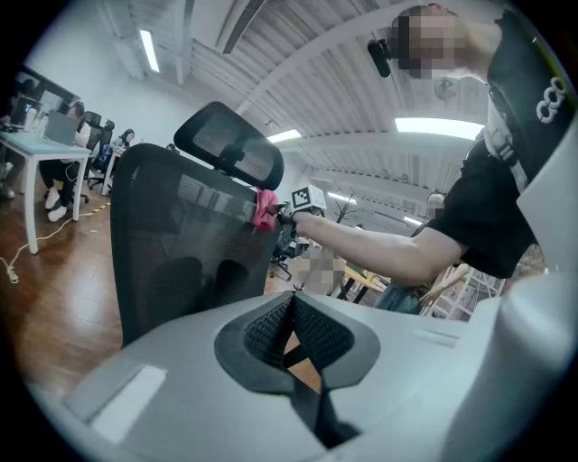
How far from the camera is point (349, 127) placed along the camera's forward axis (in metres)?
2.01

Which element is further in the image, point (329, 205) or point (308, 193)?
point (329, 205)

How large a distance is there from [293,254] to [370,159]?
257.1 cm

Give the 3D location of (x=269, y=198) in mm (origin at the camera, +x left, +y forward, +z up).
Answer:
(72, 465, 105)

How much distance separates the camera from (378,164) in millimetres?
2520

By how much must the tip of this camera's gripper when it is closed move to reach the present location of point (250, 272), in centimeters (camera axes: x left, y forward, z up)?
(13.4, 30.2, -8.6)

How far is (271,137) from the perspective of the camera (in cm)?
265.1

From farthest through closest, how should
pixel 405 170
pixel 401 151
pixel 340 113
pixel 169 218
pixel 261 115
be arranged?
pixel 261 115 → pixel 405 170 → pixel 340 113 → pixel 401 151 → pixel 169 218

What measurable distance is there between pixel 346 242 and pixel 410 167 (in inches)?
116.92

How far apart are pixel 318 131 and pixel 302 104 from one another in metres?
0.74

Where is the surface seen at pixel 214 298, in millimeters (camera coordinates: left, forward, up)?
(203, 315, -189)

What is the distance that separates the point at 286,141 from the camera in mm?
3421

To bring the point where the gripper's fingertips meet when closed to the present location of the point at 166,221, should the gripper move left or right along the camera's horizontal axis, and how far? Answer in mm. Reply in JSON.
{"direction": "left", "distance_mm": 268}

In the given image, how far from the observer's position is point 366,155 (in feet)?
8.19

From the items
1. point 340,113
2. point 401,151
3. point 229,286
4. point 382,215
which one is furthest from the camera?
point 382,215

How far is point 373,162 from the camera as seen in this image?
8.466ft

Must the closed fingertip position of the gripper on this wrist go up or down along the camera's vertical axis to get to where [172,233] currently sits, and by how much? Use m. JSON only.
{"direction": "up", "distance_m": 0.042}

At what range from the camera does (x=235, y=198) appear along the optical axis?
0.37m

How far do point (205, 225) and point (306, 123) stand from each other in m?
3.13

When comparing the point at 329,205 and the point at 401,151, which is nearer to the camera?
the point at 401,151

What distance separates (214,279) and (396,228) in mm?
5268

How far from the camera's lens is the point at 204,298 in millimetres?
293

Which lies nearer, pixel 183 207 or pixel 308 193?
pixel 183 207

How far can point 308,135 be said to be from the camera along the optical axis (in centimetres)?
291.6

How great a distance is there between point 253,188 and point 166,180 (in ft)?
0.83

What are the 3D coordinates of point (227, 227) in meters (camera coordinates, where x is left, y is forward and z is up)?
(0.171, 0.349, 0.001)

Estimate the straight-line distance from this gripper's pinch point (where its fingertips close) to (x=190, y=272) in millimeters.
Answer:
293
